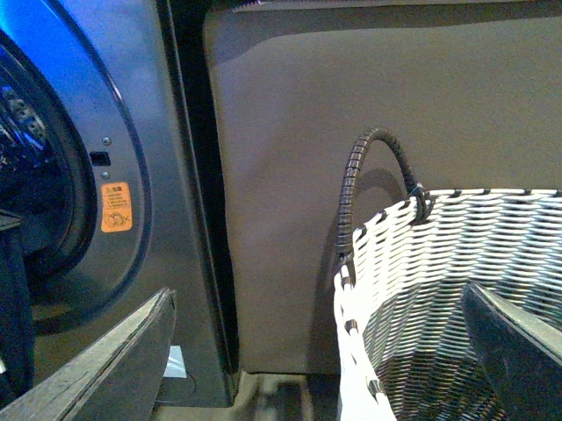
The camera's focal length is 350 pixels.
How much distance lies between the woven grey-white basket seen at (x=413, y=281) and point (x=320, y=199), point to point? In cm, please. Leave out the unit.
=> 14.3
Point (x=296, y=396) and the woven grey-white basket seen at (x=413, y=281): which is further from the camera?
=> point (x=296, y=396)
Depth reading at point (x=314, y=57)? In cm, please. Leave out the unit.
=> 31.0
